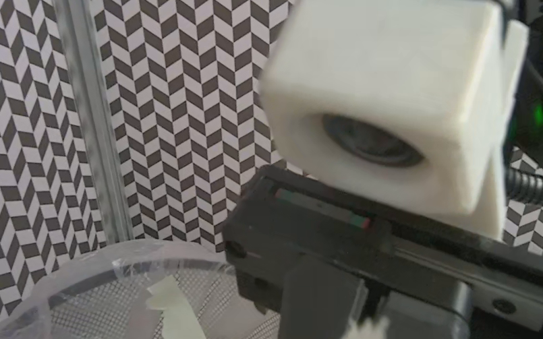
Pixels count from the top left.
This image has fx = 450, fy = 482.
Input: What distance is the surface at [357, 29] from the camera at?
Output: About 6.9 cm
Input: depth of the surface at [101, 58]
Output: About 63.1 cm
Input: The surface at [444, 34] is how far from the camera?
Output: About 6.3 cm
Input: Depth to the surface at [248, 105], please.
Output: About 65.2 cm
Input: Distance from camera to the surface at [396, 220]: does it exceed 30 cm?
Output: No
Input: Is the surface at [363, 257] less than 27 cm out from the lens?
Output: Yes
